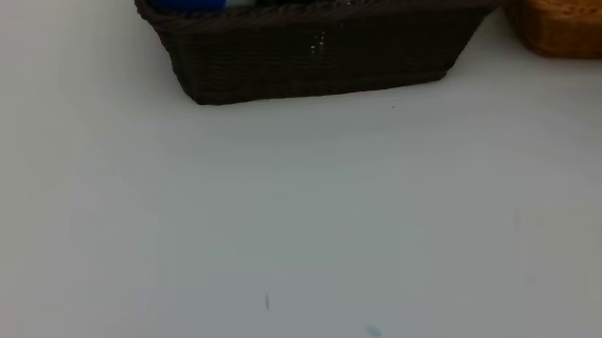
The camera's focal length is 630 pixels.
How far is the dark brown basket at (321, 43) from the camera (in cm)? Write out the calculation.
Physical span ≈ 25.2 cm
Edges: (159, 37), (471, 37)
Span in the image = 471 − 159 = 312 px
Distance from the camera = focal length × physical span / span in the image = 630 × 25.2 / 312 = 50.9 cm
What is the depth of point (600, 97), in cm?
56.0
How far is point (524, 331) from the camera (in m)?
0.414
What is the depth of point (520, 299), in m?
0.429
